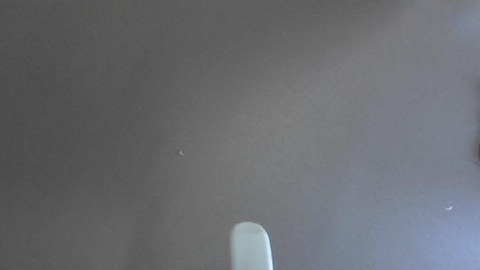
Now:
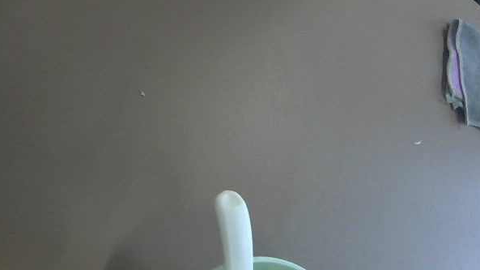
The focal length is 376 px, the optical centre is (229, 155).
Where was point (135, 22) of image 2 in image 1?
[152, 30]
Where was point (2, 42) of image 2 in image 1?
[13, 43]
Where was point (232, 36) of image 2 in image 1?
[251, 50]
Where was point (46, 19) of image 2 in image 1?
[60, 21]
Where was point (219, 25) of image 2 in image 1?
[238, 38]
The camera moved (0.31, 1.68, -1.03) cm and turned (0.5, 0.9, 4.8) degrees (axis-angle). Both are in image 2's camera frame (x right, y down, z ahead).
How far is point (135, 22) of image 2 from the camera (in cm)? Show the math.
Same point in image 1: (152, 30)
Lens distortion: small
With the camera's turn undone = (152, 30) rotated by (-0.5, -0.9, -4.8) degrees = (136, 40)
Disparity in y = 40 - 22 = 18 px
Pixels from centre = 40 - 155 = -115 px
Depth = (focal length · move down - pixels from centre · move ahead) / disparity = (376 · 1.68 - (-115) · (-1.03)) / 18 = (631.68 - 118.45) / 18 = 513.23 / 18 = 28.5 cm
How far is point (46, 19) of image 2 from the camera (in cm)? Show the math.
Same point in image 1: (60, 21)
Lens distortion: small
With the camera's turn undone = (60, 21) rotated by (-0.5, -0.9, -4.8) degrees = (43, 39)
Disparity in y = 39 - 19 = 20 px
Pixels from centre = 39 - 155 = -116 px
Depth = (focal length · move down - pixels from centre · move ahead) / disparity = (376 · 1.68 - (-116) · (-1.03)) / 20 = (631.68 - 119.48) / 20 = 512.2 / 20 = 25.6 cm
